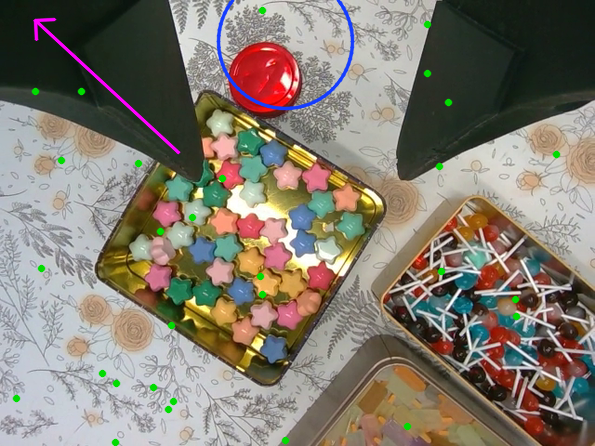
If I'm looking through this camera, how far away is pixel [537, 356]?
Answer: 302 millimetres
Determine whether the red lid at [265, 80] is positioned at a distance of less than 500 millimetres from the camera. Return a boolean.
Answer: true
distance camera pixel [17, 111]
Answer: 339 millimetres
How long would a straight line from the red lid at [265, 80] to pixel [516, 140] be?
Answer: 224 millimetres
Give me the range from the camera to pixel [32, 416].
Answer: 340 millimetres
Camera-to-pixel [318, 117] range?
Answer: 325 millimetres
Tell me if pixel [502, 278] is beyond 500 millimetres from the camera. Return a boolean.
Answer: false
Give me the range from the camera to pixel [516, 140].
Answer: 315 millimetres
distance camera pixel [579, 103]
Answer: 77 millimetres
